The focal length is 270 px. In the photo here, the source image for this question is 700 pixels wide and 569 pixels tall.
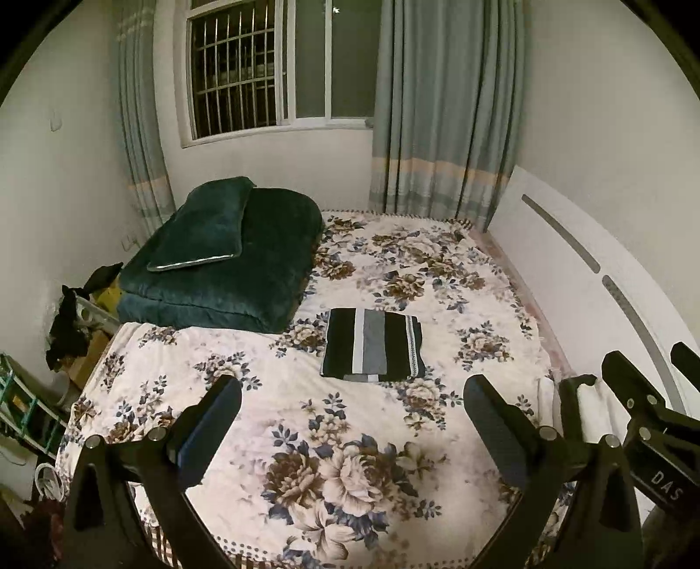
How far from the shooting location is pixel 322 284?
1024 millimetres

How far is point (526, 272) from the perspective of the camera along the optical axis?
1116 mm

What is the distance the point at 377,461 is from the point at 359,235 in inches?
39.75

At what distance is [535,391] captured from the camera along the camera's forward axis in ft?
2.147

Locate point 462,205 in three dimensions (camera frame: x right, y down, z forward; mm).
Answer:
(678, -585, 1520)

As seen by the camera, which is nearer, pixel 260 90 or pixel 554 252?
pixel 554 252

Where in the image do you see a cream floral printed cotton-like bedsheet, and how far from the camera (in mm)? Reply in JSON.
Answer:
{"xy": [306, 420], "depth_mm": 623}

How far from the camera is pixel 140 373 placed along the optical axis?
66.9 cm

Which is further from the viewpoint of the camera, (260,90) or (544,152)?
(260,90)

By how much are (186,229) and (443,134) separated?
1.397 meters

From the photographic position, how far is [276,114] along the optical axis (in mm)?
1443

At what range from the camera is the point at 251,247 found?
91.0 cm

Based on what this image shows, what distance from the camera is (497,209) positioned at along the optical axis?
1.446 m

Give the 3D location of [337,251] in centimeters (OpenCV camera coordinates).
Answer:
(-7.3, -21.0, 117.9)

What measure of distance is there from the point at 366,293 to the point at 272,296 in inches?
13.53

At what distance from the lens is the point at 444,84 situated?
3.474ft

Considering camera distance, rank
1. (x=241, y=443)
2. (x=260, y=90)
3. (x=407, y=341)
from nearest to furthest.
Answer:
(x=241, y=443), (x=407, y=341), (x=260, y=90)

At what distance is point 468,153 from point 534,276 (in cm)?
80.6

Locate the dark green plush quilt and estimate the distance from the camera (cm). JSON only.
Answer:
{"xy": [227, 280], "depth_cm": 81.6}
